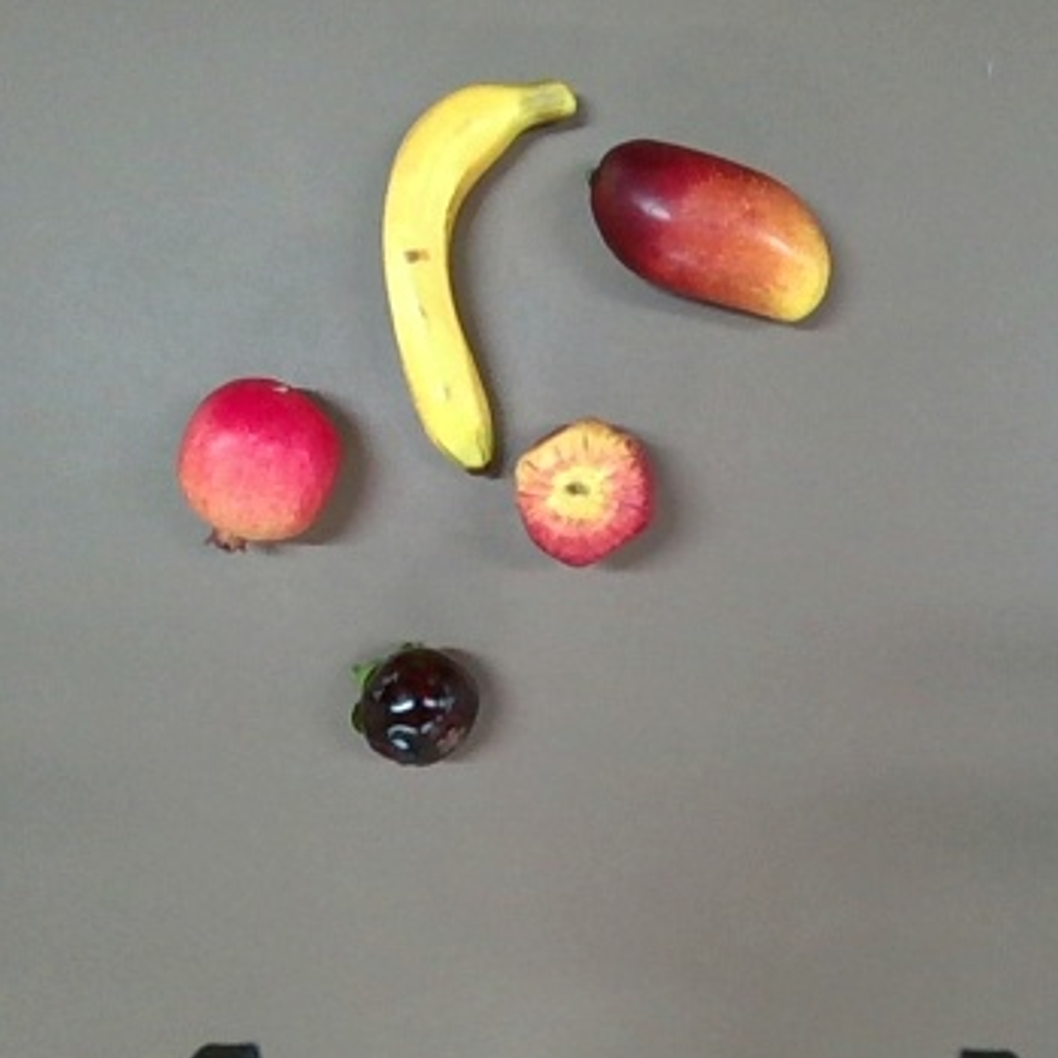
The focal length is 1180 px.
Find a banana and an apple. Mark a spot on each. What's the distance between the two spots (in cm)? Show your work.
Banana: pixel (438, 265), depth ≈ 56.8 cm
Apple: pixel (583, 495), depth ≈ 55.4 cm
Offset in the image plane ≈ 13.5 cm
Depth offset = 56.8 − 55.4 = 1.4 cm
Total distance = √(offset in the image plane² + depth offset²) = √(13.5² + 1.4²) = 13.6 cm
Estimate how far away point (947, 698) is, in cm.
62.8
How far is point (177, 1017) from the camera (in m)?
0.67
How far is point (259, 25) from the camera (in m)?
0.58
